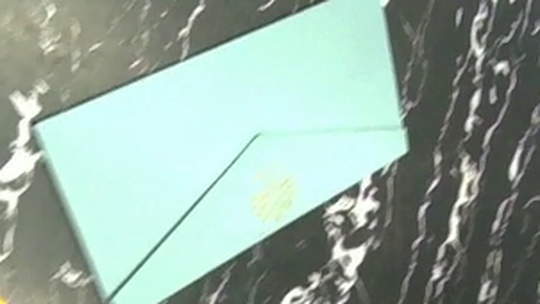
> Tell me how wide the teal envelope is.
107 mm.
> Tell me how far into the scene the teal envelope sits, measured from the camera.
396 mm.
